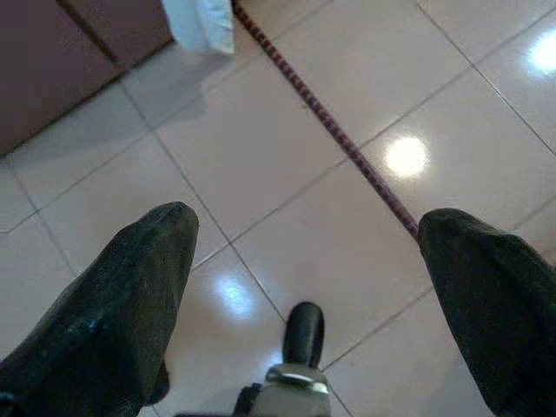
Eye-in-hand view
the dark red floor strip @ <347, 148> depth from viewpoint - 687 mm
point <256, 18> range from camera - 754 mm
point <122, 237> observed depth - 74 mm
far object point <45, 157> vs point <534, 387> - Point <45, 157>
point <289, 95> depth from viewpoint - 725 mm
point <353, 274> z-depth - 659 mm
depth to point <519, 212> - 655 mm
